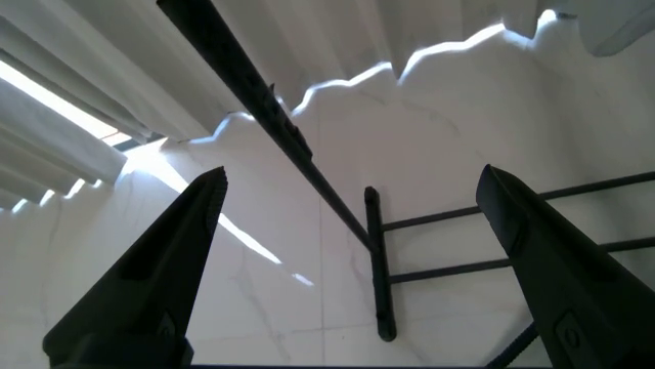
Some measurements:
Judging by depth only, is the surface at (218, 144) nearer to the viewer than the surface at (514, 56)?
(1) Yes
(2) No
2
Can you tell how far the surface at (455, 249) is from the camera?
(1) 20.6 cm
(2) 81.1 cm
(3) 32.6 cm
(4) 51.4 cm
2
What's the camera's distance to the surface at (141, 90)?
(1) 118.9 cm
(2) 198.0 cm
1
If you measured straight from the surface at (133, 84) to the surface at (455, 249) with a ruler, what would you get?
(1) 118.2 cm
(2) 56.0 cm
1
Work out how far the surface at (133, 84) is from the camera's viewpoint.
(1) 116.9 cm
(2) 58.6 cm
1
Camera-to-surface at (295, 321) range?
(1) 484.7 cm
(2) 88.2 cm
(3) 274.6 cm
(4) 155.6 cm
2
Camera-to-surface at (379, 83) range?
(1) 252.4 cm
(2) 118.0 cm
2
